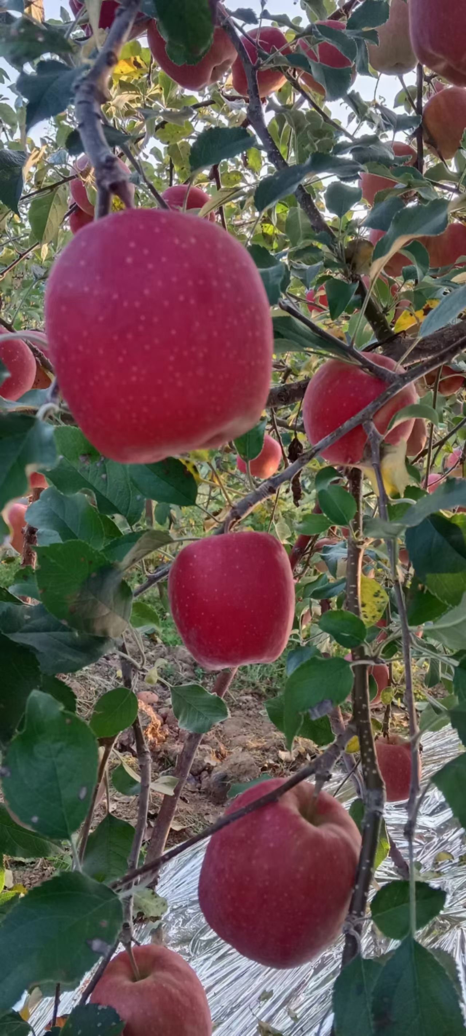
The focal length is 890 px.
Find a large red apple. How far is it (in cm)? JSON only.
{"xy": [158, 335], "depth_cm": 29.0}
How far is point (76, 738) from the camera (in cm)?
36.0
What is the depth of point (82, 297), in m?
0.29
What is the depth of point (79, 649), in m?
0.43
